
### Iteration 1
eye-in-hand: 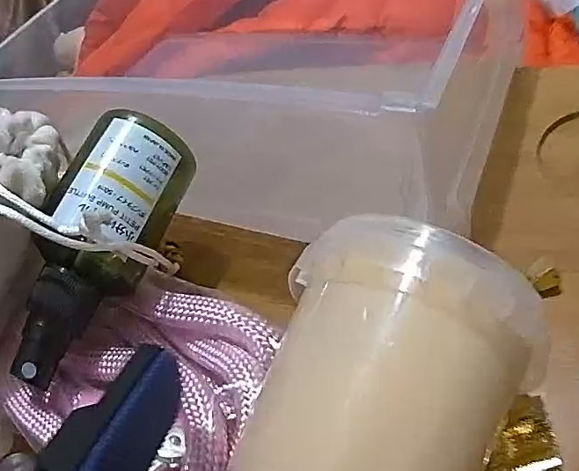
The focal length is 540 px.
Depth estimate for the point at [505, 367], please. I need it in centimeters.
It's roughly 10.7 cm from the lens.


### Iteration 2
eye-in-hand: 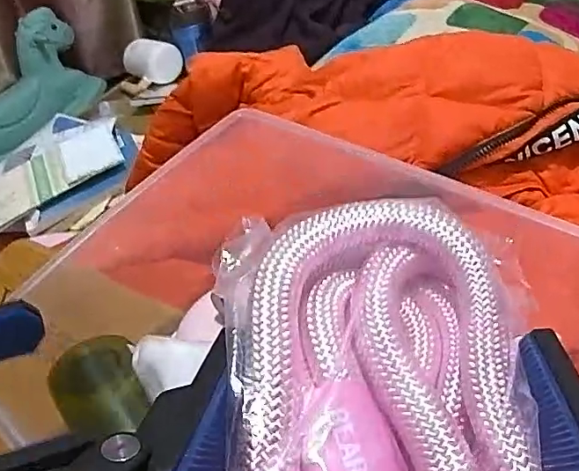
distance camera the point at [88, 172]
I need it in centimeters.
Around 75.5 cm.

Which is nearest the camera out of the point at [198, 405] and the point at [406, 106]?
It looks like the point at [198, 405] is nearer.

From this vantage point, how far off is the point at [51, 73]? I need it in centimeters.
Around 165.2 cm.

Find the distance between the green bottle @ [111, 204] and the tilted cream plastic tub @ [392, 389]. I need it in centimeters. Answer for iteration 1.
Close to 10.6 cm.

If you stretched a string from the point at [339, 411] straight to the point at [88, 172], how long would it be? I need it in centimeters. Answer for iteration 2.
Approximately 73.1 cm.

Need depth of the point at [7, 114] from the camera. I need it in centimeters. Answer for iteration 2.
That's 155.1 cm.

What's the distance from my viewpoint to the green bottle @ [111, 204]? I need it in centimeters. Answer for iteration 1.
Roughly 16.5 cm.

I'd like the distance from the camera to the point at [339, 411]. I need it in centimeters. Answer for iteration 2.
10.3 cm, roughly.

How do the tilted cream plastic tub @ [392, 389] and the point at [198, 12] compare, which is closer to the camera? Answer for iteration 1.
That's the tilted cream plastic tub @ [392, 389].

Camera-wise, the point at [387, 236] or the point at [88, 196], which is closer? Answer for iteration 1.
The point at [387, 236] is the nearer one.

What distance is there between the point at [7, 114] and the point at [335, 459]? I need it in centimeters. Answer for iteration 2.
177.2 cm

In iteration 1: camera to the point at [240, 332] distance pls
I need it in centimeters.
The point at [240, 332] sits about 16.1 cm away.

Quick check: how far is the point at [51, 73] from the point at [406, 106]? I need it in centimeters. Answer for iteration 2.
168.3 cm or so.

